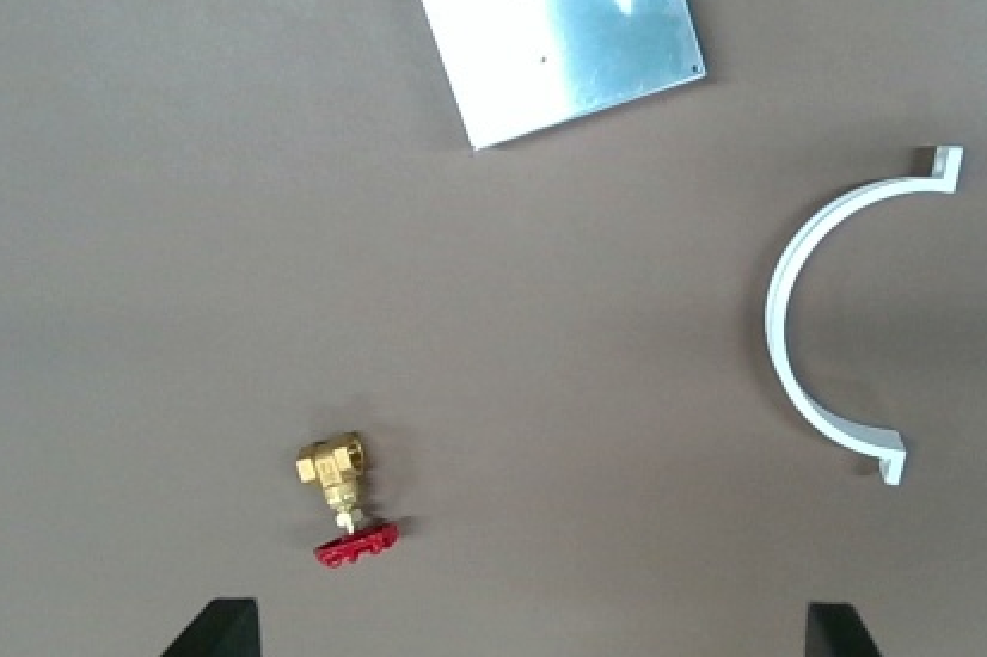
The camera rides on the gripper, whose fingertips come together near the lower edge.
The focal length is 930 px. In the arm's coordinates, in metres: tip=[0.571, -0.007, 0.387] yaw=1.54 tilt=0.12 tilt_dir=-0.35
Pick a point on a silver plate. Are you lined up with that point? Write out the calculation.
Silver plate: at (560, 17)
Where the gripper would land: (597, 277)
Gap right in the picture ≈ -0.014 m
Gap up in the picture ≈ 0.145 m
Picture right, in the arm's axes = (cos(yaw), sin(yaw)) = (cos(1.54), sin(1.54)) = (0.031, 1.000)
Picture up, in the arm's axes = (-sin(yaw), cos(yaw)) = (-1.000, 0.031)
Move = gap right × picture right + gap up × picture up = -0.014 × (0.031, 1.000) + 0.145 × (-1.000, 0.031) = (-0.145, -0.010) m
Target = tip + move = (0.571, -0.007) + (-0.145, -0.010) = (0.426, -0.017) m
Distance to move = √((-0.145)² + (-0.010)²) = 0.145 m
Lined up (within 0.02 m)? 0.145 ≥ 0.02, so no
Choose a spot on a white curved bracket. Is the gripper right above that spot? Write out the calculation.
White curved bracket: at (878, 443)
Where the gripper would land: (597, 277)
Gap right in the picture ≈ 0.164 m
Gap up in the picture ≈ -0.098 m
Picture right, in the arm's axes = (cos(yaw), sin(yaw)) = (cos(1.54), sin(1.54)) = (0.031, 1.000)
Picture up, in the arm's axes = (-sin(yaw), cos(yaw)) = (-1.000, 0.031)
Move = gap right × picture right + gap up × picture up = 0.164 × (0.031, 1.000) + (-0.098) × (-1.000, 0.031) = (0.103, 0.161) m
Target = tip + move = (0.571, -0.007) + (0.103, 0.161) = (0.674, 0.154) m
Distance to move = √(0.103² + 0.161²) = 0.191 m
Lined up (within 0.02 m)? 0.191 ≥ 0.02, so no
